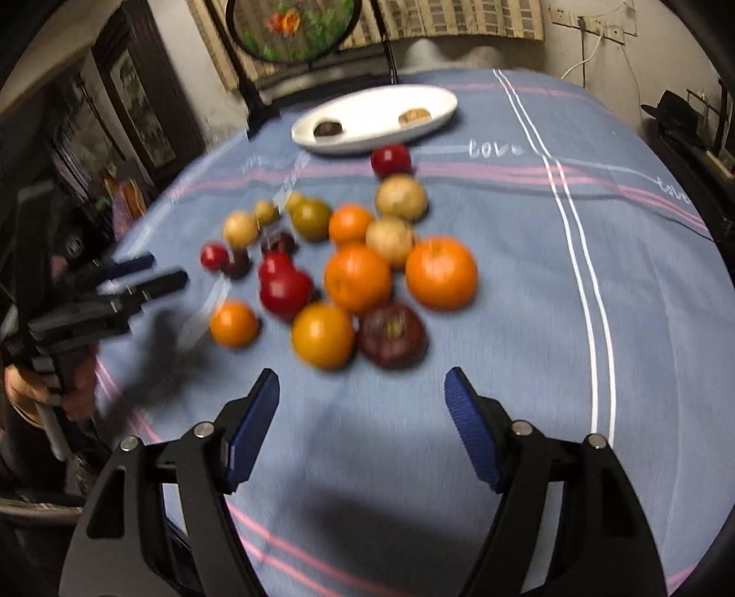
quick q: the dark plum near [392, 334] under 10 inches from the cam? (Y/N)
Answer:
Y.
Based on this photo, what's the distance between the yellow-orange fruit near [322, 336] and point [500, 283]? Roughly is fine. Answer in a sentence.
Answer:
The estimated distance from point [500, 283] to the yellow-orange fruit near [322, 336] is 5 inches.
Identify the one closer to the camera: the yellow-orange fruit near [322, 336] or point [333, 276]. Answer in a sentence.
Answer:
Weighing the yellow-orange fruit near [322, 336] against point [333, 276] for camera distance, the nearer is the yellow-orange fruit near [322, 336].
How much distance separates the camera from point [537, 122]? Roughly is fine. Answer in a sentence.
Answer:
From where the picture was taken, point [537, 122] is about 11 inches away.
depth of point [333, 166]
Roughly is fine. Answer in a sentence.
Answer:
As far as I can tell, point [333, 166] is 13 inches from the camera.
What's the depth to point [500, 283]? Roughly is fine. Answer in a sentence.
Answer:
From the lens, point [500, 283] is about 7 inches away.
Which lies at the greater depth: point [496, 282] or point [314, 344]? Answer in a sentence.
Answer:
Checking point [496, 282] against point [314, 344], the farther from the camera turns out to be point [496, 282].
